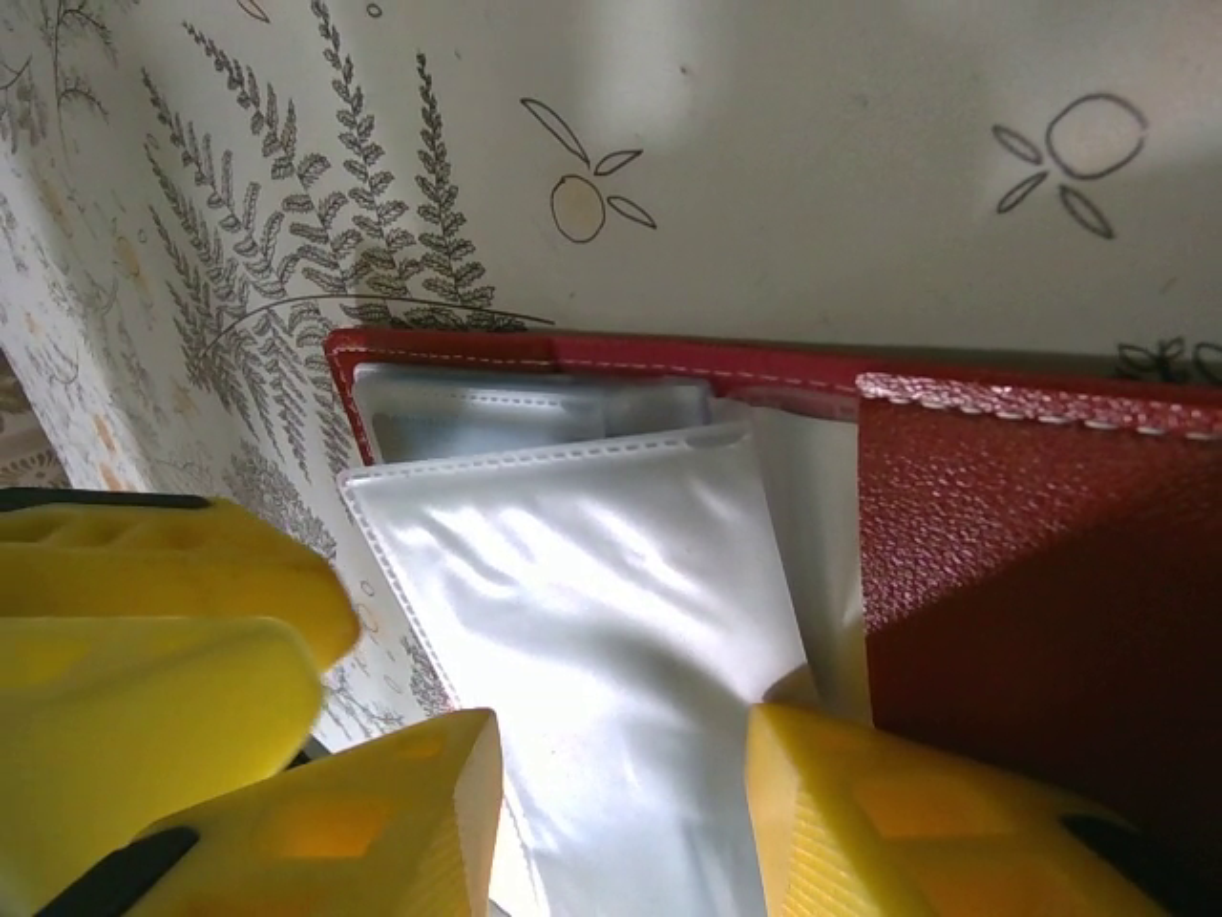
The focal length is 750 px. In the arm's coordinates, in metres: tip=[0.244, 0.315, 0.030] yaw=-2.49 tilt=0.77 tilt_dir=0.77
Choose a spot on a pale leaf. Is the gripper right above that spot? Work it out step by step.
Pale leaf: at (611, 652)
Going straight down, the gripper lands at: (672, 700)
Gap right in the image ~ -0.010 m
Gap up in the image ~ 0.004 m
Image right, in the arm's axes = (cos(yaw), sin(yaw)) = (cos(-2.49), sin(-2.49)) = (-0.795, -0.606)
Image up, in the arm's axes = (-sin(yaw), cos(yaw)) = (0.606, -0.795)
Move = gap right * image right + gap up * image up = -0.010 * (-0.795, -0.606) + 0.004 * (0.606, -0.795) = (0.010, 0.003) m
Target = tip + move = (0.244, 0.315) + (0.010, 0.003) = (0.254, 0.318) m
Length of the move = sqrt(0.010**2 + 0.003**2) = 0.010 m
Lined up (within 0.02 m)? 0.010 < 0.02, so yes
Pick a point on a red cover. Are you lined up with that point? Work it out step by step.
Red cover: at (1030, 574)
Going straight down, the gripper lands at: (672, 700)
Gap right in the image ~ 0.034 m
Gap up in the image ~ 0.037 m
Image right, in the arm's axes = (cos(yaw), sin(yaw)) = (cos(-2.49), sin(-2.49)) = (-0.795, -0.606)
Image up, in the arm's axes = (-sin(yaw), cos(yaw)) = (0.606, -0.795)
Move = gap right * image right + gap up * image up = 0.034 * (-0.795, -0.606) + 0.037 * (0.606, -0.795) = (-0.005, -0.050) m
Target = tip + move = (0.244, 0.315) + (-0.005, -0.050) = (0.239, 0.265) m
Length of the move = sqrt((-0.005)**2 + (-0.050)**2) = 0.050 m
Lined up (within 0.02 m)? 0.050 >= 0.02, so no
